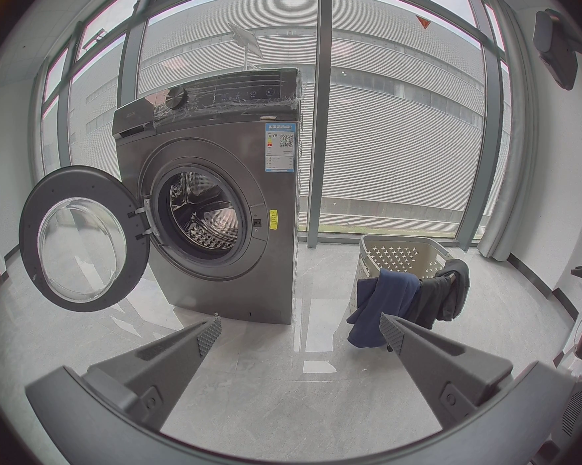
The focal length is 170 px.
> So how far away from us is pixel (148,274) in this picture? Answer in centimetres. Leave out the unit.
87.3
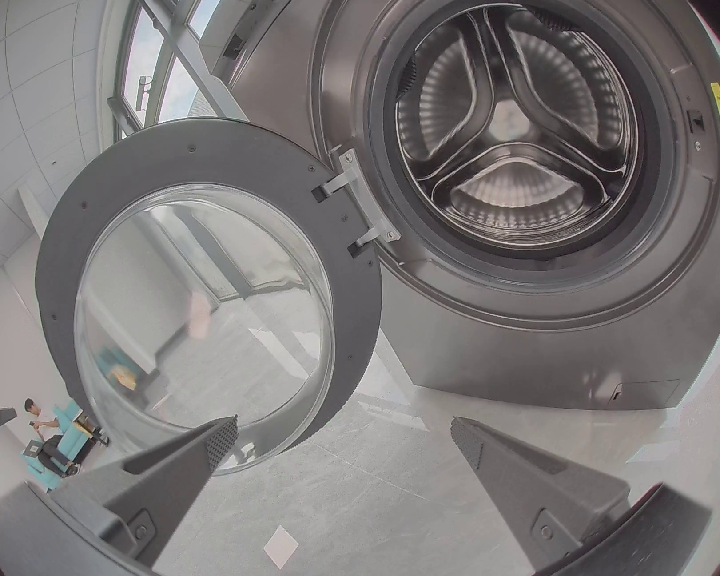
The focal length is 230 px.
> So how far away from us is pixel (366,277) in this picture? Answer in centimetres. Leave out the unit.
29.6
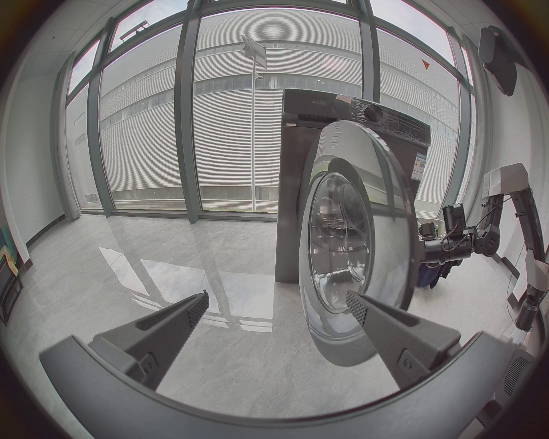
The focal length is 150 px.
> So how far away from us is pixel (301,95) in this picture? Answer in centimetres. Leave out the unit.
36.2
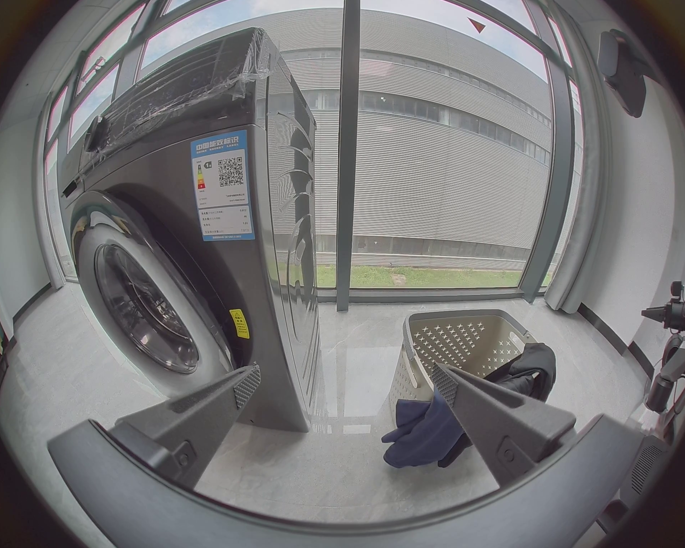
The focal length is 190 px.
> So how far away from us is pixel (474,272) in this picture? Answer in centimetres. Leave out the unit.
112.3
